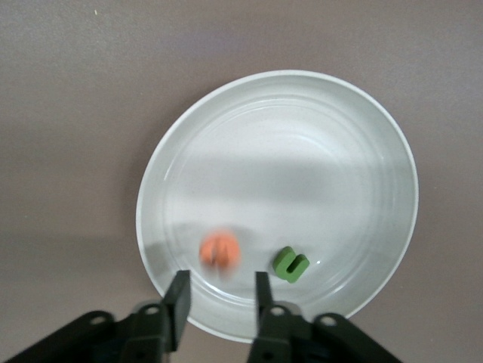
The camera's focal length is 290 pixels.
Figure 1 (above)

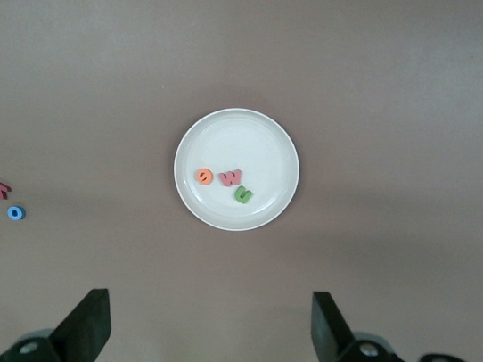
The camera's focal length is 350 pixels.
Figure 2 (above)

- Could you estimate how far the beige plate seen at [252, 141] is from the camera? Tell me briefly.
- About 21.8 inches.
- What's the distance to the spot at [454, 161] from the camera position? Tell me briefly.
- Looks like 22.1 inches.
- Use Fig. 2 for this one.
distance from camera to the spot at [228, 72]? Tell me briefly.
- It's 21.1 inches away.
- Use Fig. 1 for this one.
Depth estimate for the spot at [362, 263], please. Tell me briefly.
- That's 9.2 inches.
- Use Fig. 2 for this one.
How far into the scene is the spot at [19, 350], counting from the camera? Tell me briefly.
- About 4.0 inches from the camera.
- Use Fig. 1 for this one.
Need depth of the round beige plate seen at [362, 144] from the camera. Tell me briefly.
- 8.2 inches from the camera.
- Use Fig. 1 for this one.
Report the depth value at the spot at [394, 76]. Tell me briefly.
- The depth is 8.3 inches.
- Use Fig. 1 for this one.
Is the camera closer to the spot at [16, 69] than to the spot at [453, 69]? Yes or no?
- yes
